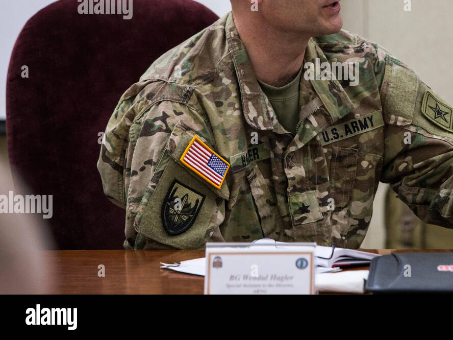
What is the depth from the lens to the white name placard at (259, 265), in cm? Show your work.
Edge pixels: (205, 268), (314, 268)
Actual size across the line of sight ≈ 15.0 cm
Size in the image = 314 - 205 = 109 px
Focal length ≈ 3050 px
Distance = focal length × actual size / size in the image = 3050 × 15.0 / 109 = 419.7 cm
